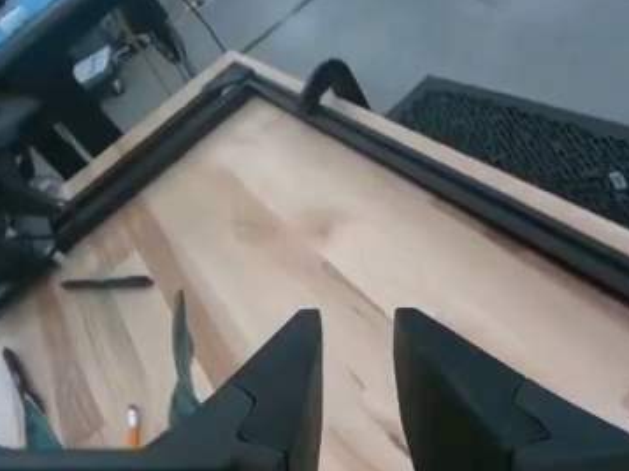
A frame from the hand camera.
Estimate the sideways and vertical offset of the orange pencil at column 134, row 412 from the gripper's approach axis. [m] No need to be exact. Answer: 0.15 m to the left / 0.24 m down
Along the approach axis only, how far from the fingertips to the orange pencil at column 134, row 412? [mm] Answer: 281 mm
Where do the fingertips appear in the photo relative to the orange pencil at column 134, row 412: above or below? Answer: above
